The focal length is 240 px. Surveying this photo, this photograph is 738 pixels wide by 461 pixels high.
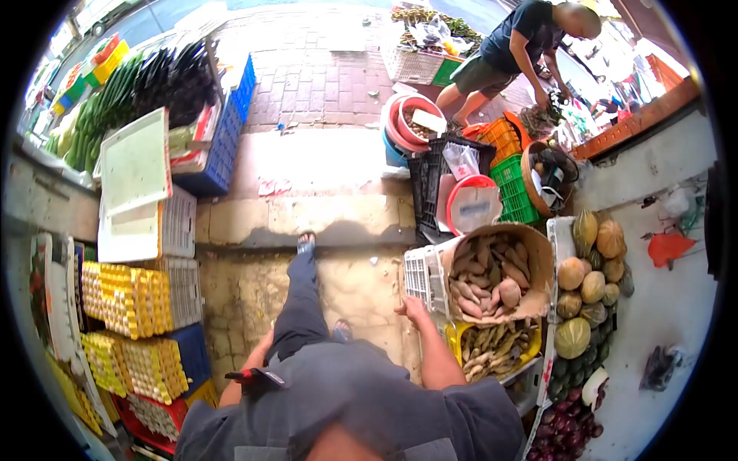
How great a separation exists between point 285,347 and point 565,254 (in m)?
1.104

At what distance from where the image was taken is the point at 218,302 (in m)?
1.206

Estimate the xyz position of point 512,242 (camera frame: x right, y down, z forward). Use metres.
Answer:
(0.757, 0.103, 1.025)

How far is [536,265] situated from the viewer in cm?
85.9

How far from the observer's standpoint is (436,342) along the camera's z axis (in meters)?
0.514

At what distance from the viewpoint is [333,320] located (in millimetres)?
1298

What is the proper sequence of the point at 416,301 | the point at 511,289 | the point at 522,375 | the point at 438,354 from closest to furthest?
the point at 438,354 < the point at 416,301 < the point at 511,289 < the point at 522,375

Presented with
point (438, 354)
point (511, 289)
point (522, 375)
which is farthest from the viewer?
point (522, 375)

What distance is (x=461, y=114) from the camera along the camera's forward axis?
5.363 feet

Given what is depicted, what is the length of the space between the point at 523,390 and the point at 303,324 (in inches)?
57.31

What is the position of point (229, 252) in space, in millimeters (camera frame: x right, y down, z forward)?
(-804, 186, 1242)

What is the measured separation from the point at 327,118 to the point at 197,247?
127.0 cm

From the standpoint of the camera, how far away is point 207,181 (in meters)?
1.160

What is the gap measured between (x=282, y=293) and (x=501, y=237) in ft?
4.047

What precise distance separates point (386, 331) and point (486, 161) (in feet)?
3.915

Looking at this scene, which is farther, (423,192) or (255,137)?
(255,137)

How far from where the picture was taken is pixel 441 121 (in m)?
1.257

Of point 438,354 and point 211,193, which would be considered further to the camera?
point 211,193

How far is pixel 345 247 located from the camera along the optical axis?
4.522ft

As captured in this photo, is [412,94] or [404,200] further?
[404,200]

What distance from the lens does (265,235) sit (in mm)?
1274

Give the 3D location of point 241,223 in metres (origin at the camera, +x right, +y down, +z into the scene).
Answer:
(-0.718, 0.009, 1.256)

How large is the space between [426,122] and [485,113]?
1.261m
